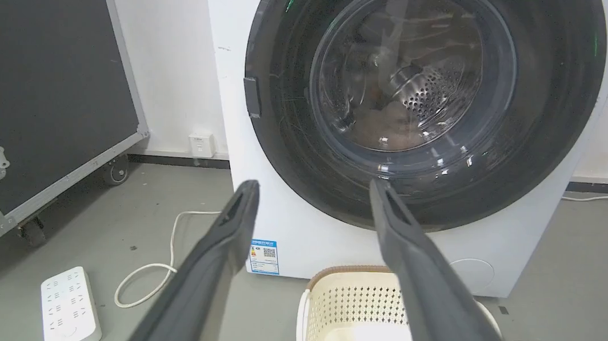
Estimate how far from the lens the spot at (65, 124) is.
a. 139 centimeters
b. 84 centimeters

b

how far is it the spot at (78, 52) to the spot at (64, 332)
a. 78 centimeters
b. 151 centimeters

a

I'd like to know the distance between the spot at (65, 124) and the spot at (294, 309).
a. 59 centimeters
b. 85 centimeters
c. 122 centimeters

b

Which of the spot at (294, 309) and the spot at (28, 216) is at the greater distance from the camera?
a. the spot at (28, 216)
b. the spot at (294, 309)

a

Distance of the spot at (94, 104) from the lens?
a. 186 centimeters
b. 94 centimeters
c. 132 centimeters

b

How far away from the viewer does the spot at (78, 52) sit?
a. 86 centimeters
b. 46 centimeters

a

